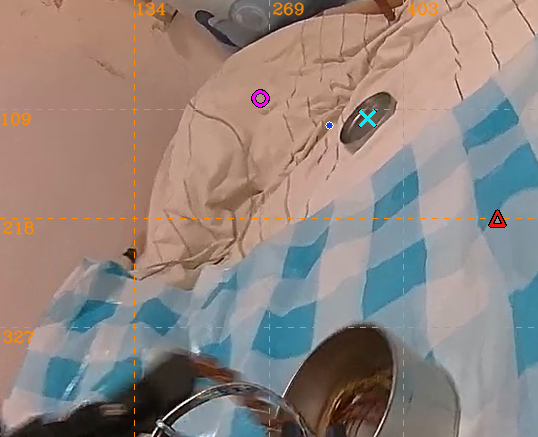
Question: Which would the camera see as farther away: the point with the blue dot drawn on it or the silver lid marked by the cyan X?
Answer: the point with the blue dot drawn on it

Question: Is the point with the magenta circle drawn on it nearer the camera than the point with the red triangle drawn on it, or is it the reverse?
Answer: the point with the red triangle drawn on it

